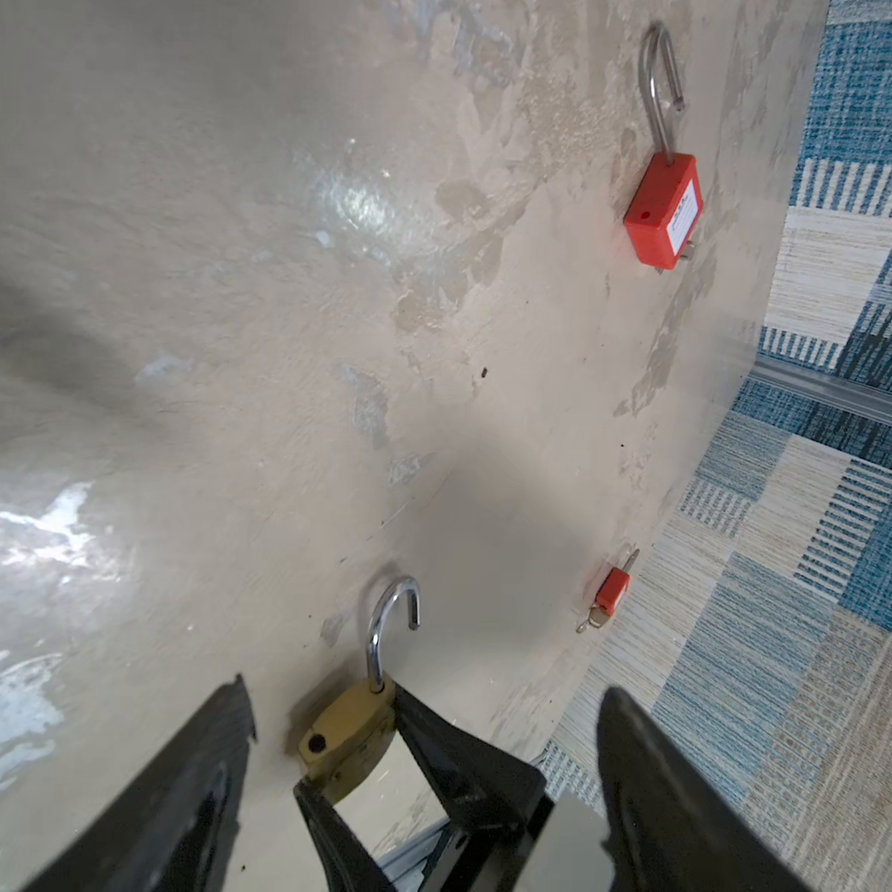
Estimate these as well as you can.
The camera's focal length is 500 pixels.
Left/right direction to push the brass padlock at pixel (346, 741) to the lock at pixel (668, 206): right.
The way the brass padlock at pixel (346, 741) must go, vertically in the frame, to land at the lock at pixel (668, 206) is up.
